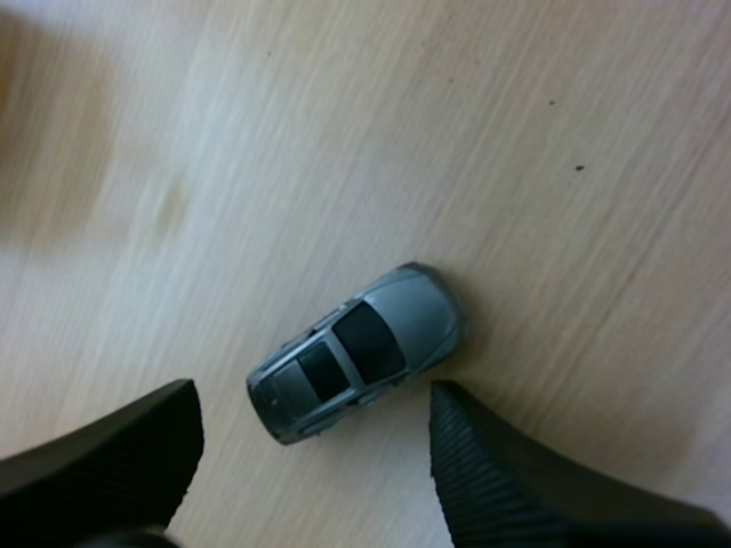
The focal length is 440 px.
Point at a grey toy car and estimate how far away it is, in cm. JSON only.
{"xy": [404, 324], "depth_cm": 10.1}
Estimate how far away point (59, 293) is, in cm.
15.3
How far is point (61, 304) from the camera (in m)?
0.153
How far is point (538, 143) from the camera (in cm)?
9.8
